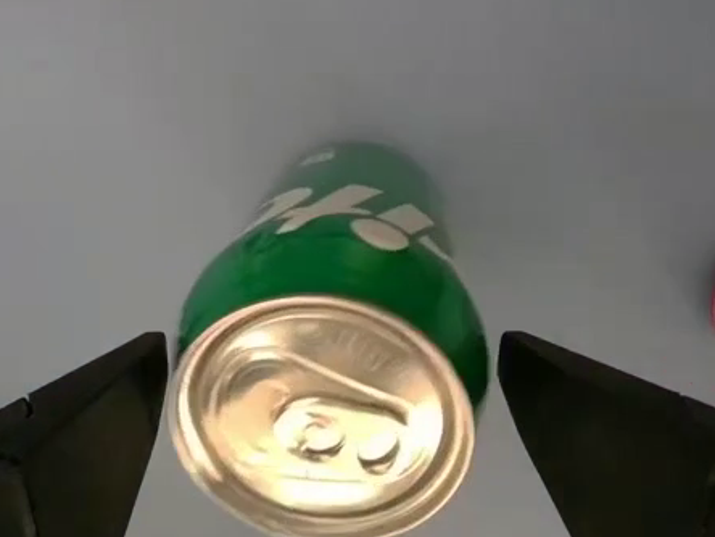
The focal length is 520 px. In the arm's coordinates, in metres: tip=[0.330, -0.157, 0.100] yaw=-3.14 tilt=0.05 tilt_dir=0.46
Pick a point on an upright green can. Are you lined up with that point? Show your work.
Upright green can: at (329, 341)
Where the gripper would land: (333, 355)
Error right in the picture ≈ -0.002 m
Error up in the picture ≈ 0.012 m
Picture right, in the arm's axes = (cos(yaw), sin(yaw)) = (cos(-3.14), sin(-3.14)) = (-1.000, -0.002)
Picture up, in the arm's axes = (-sin(yaw), cos(yaw)) = (0.002, -1.000)
Move = error right * picture right + error up * picture up = -0.002 * (-1.000, -0.002) + 0.012 * (0.002, -1.000) = (0.002, -0.012) m
Goal = tip + move = (0.330, -0.157) + (0.002, -0.012) = (0.332, -0.169) m
Distance to move = sqrt(0.002^2 + (-0.012)^2) = 0.012 m
Lined up (within 0.02 m)? 0.012 < 0.02, so yes
